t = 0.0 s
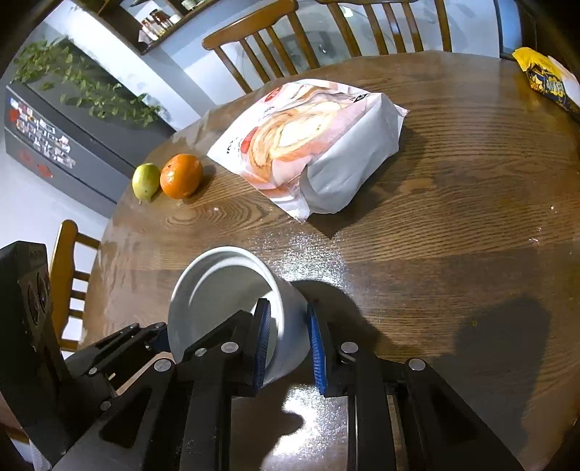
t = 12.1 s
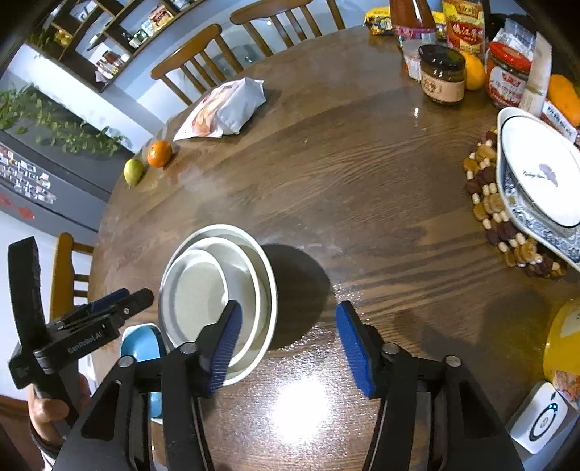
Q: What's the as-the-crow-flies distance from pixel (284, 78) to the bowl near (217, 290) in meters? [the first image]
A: roughly 0.358 meters
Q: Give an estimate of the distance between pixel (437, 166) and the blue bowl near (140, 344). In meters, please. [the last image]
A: roughly 0.455 meters
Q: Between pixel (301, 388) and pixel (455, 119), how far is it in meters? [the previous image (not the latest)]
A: roughly 0.276 meters
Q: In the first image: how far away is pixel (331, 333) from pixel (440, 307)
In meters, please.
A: roughly 0.081 meters
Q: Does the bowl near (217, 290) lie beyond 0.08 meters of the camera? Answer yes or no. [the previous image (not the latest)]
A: yes
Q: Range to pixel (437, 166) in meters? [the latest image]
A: roughly 0.179 meters
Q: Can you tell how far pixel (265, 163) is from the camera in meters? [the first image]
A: roughly 0.159 meters
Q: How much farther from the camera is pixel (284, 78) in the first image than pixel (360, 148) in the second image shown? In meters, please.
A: 0.080 meters
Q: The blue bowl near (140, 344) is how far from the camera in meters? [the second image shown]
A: roughly 0.267 meters
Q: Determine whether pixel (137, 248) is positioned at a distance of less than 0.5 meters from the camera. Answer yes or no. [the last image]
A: yes
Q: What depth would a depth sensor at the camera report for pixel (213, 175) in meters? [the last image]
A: roughly 0.317 meters
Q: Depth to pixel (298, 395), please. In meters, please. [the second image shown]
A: roughly 0.175 meters
